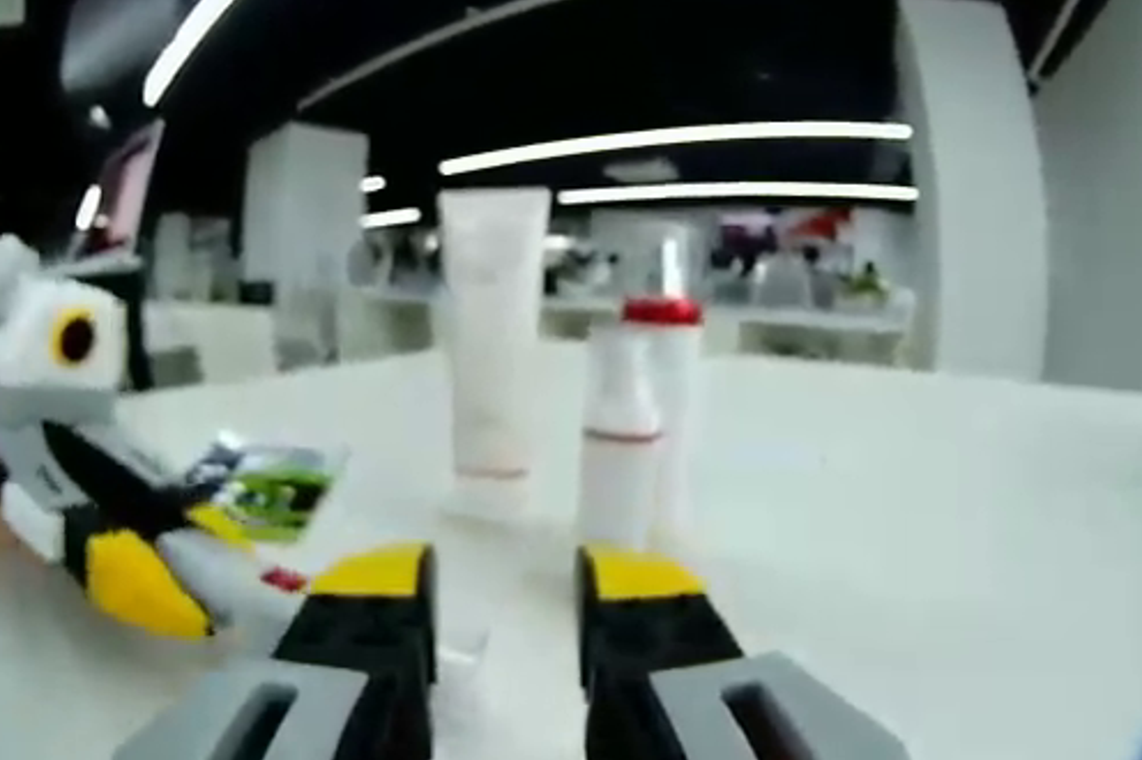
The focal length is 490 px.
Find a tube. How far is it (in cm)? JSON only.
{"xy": [496, 231], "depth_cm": 25.6}
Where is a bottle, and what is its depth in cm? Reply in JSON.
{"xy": [622, 415], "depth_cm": 17.3}
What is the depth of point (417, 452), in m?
0.395
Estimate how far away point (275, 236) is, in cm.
406.1
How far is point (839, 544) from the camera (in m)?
0.215
